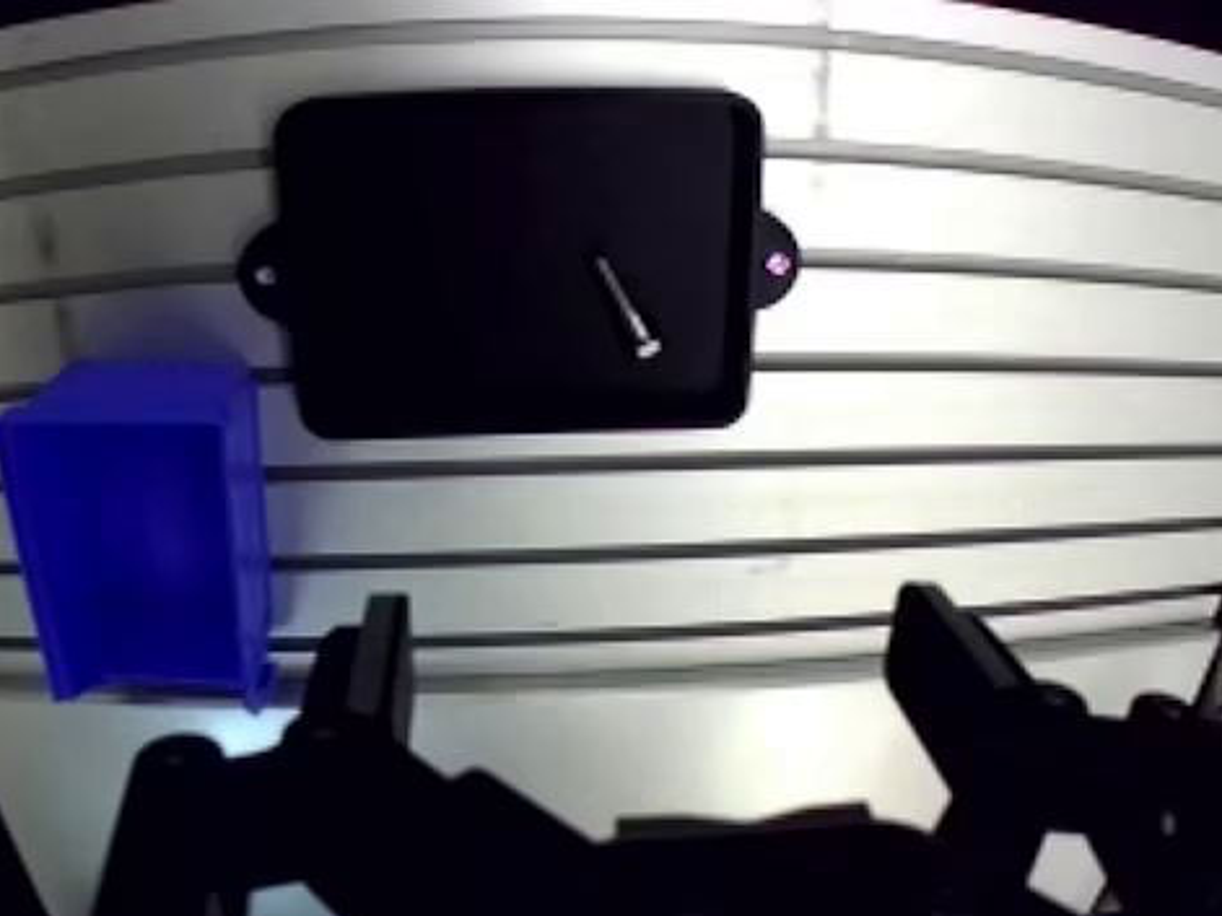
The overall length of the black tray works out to 24.3 cm.
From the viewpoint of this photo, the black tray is 41.3 cm away.
